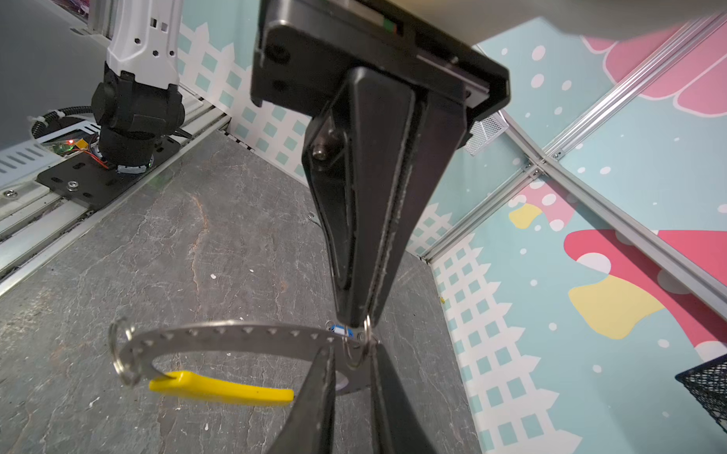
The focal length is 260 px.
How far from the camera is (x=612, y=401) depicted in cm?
44.3

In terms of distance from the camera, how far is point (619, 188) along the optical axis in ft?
1.86

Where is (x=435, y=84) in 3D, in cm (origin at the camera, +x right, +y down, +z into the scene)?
(2.5, -4.7, 9.1)

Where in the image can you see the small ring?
(358,351)

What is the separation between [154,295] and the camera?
1.041ft

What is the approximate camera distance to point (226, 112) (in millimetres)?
648

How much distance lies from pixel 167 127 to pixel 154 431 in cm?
33.5

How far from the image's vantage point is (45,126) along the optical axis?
13.54 inches

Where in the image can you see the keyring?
[227, 335]

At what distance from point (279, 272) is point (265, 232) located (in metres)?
0.08

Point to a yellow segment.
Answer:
(222, 389)

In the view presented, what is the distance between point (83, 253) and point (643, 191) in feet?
2.99

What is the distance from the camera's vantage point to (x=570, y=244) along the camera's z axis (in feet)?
1.95

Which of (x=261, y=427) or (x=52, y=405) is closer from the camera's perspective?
(x=52, y=405)

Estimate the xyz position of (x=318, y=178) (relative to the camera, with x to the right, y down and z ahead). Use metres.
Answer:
(-0.021, -0.022, 0.122)

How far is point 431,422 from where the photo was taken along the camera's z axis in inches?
18.79

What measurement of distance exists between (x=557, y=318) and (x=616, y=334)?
0.09 meters

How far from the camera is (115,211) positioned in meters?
0.34

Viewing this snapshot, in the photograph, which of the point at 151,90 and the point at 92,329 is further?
the point at 151,90

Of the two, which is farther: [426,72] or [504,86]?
[504,86]
